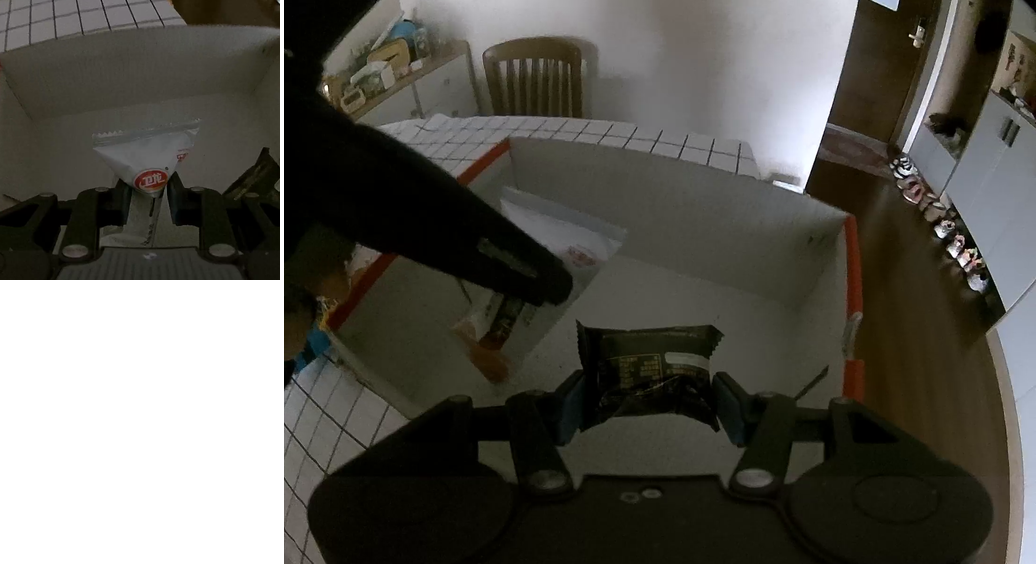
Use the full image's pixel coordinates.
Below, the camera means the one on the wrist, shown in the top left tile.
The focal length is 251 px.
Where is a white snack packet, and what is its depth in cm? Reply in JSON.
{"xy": [146, 148], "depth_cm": 12.1}
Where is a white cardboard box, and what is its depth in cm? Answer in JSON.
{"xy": [151, 68], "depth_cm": 23.2}
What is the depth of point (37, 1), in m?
0.353
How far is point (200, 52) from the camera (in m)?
0.225
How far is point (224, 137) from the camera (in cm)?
27.2
